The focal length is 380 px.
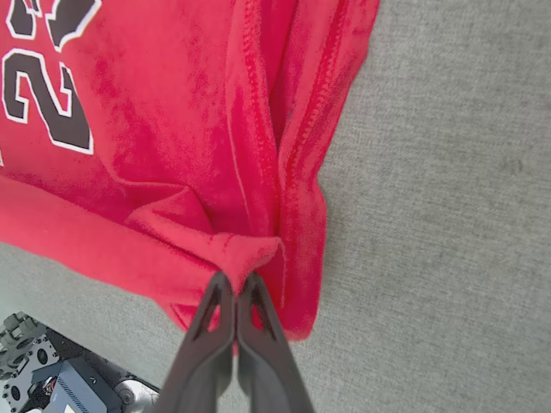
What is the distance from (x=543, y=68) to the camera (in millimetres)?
129

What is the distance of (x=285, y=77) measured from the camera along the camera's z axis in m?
0.15

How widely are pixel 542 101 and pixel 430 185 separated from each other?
4.2 centimetres

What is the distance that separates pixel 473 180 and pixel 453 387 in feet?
0.25

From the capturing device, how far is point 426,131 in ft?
0.46

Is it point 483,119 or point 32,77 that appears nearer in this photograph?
point 483,119

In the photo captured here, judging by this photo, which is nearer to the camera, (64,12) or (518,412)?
(518,412)

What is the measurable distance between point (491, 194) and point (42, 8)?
224mm

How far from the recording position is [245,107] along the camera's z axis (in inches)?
5.70

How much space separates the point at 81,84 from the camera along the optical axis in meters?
0.18

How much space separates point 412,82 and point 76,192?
0.17 m

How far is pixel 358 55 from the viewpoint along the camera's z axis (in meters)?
0.14

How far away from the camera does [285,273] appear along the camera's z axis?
0.15 metres

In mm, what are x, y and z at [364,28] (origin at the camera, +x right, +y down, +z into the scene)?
(32, -64, 144)

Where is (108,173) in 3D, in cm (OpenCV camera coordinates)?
(-8.2, -1.6, 18.3)

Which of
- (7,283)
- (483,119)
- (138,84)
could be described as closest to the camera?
(483,119)

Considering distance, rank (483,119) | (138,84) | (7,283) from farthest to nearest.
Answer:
(7,283) > (138,84) > (483,119)

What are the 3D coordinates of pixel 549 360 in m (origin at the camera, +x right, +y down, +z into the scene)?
(0.093, 0.053, 0.134)

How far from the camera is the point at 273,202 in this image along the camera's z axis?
0.15 metres

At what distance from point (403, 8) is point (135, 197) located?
13.4 centimetres

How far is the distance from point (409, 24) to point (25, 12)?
0.19 meters

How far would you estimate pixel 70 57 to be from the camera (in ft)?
0.60
